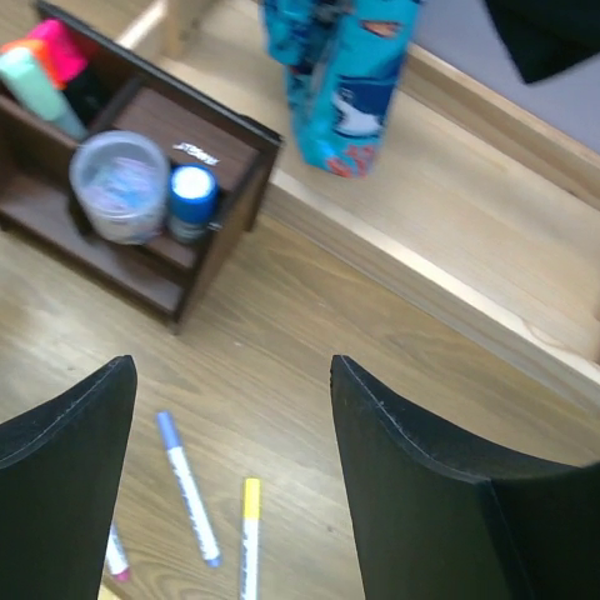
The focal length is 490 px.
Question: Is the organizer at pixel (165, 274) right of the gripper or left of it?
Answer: Left.

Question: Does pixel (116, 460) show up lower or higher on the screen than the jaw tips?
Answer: Lower.

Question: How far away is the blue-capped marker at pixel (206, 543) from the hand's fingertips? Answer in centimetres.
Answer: ~27.9cm.

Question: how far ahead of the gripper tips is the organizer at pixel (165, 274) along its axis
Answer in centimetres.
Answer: ~18.8cm.

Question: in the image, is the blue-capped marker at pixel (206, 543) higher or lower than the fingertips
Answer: Lower.

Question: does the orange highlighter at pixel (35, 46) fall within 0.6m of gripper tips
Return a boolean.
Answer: True

